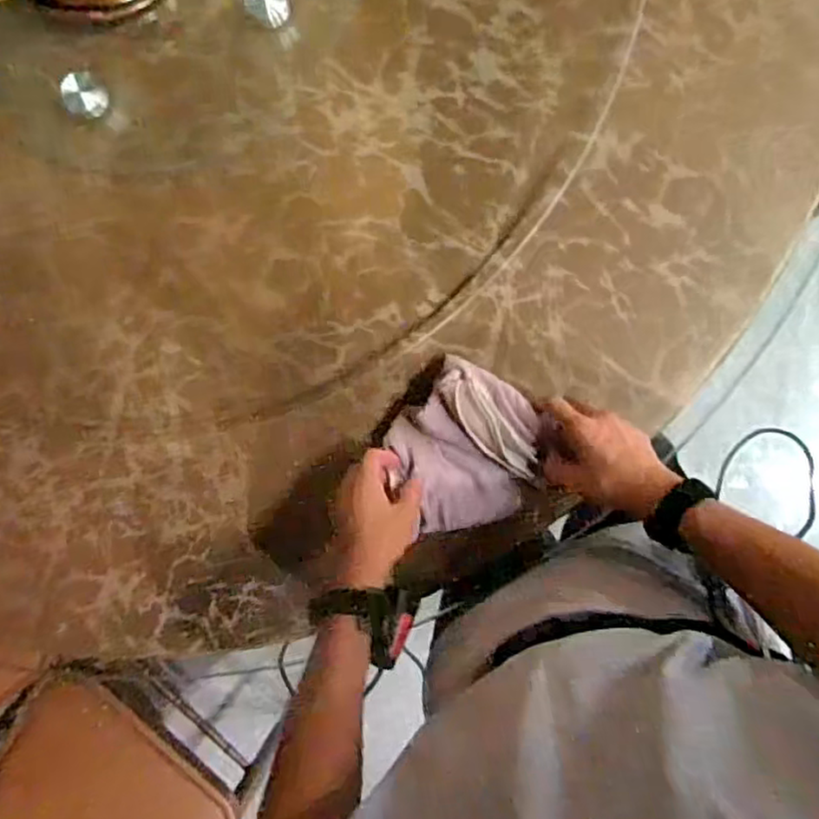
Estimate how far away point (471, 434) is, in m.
0.652
